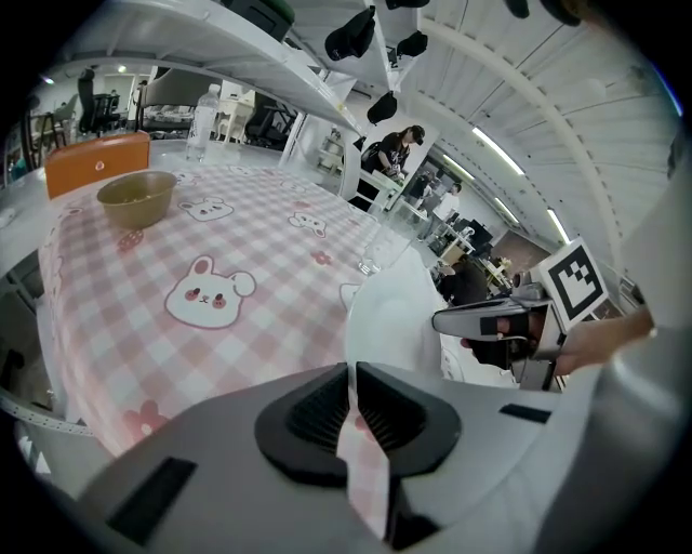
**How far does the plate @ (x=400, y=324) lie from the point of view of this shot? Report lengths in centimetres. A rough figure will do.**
15 centimetres.

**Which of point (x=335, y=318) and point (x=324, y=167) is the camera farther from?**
Point (x=324, y=167).

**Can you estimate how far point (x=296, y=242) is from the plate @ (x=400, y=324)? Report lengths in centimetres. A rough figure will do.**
20 centimetres.

